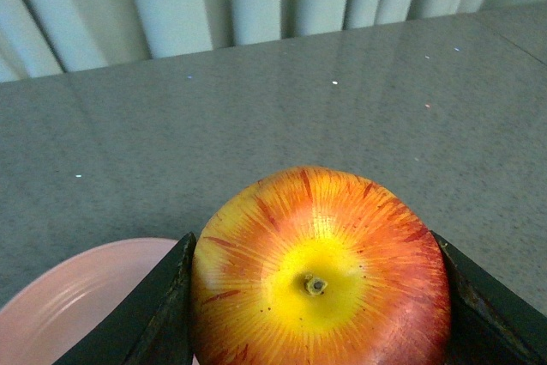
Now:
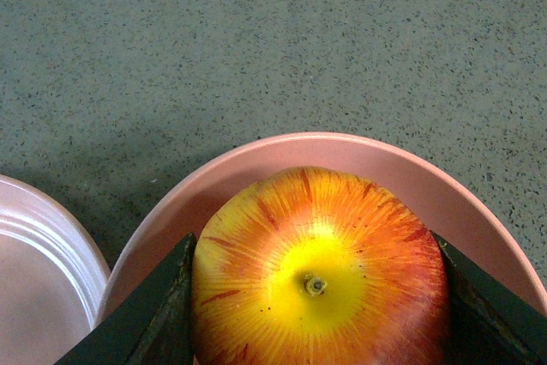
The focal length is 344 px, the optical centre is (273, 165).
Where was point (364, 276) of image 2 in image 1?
moved
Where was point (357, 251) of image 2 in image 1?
moved
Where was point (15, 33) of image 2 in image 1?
[170, 155]
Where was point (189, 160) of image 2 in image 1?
hidden
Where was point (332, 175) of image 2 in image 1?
moved
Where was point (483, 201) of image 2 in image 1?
hidden
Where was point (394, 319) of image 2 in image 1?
moved
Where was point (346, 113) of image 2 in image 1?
hidden
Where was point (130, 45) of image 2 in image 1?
[241, 167]
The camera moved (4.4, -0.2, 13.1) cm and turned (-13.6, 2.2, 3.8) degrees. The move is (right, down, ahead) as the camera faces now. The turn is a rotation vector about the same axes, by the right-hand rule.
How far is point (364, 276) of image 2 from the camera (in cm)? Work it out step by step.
Same point in image 1: it moved, so can't triangulate
Depth by eye ≈ 7.6 cm
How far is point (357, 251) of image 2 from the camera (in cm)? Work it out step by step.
Same point in image 1: it moved, so can't triangulate
Depth by eye ≈ 7.9 cm
